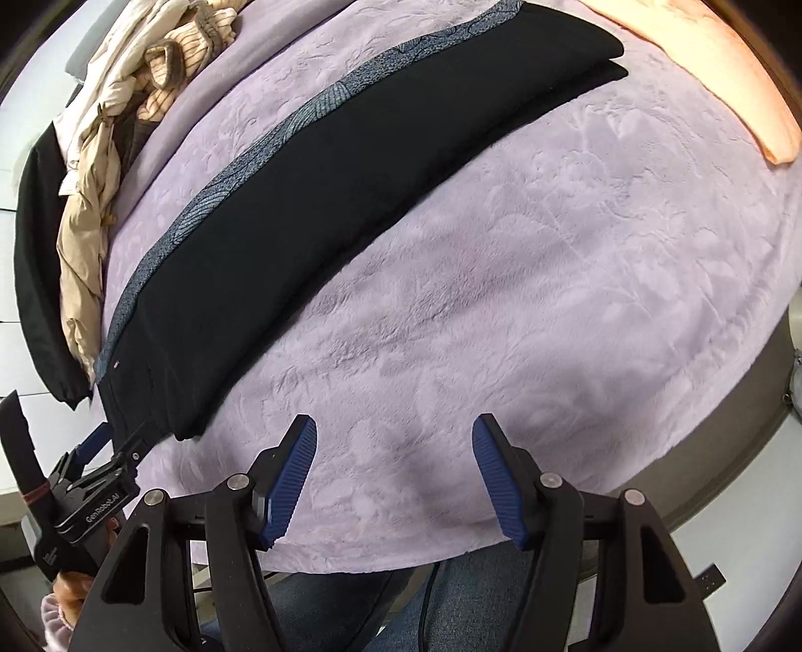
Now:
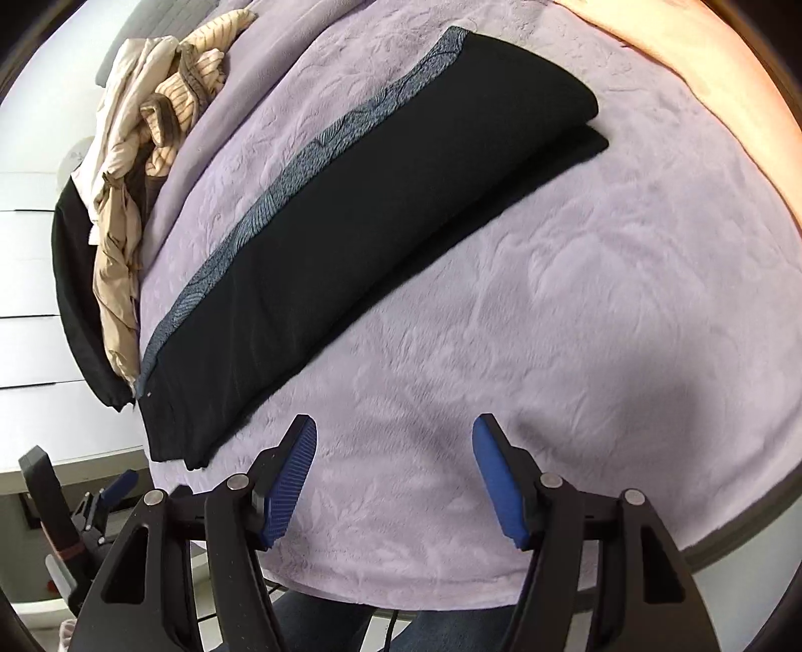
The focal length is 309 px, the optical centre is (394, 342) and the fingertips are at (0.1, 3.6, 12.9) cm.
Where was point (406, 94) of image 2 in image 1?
[477, 30]
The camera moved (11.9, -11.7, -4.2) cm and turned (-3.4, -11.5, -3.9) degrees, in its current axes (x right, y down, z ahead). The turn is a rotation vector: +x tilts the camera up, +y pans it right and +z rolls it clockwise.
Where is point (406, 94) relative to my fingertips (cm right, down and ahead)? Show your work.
Same point in image 1: (477, 30)
Lens distortion: too large to triangulate
Estimated depth ≈ 16.8 cm
Right of the camera ≈ 0.8 cm
Down from the camera ≈ -17.8 cm
From the fingertips = (right, down, depth) - fingertips = (0.8, -17.8, 16.8) - (0.1, 3.6, 12.9) = (0.7, -21.4, 3.9) cm
Between the fingers? no
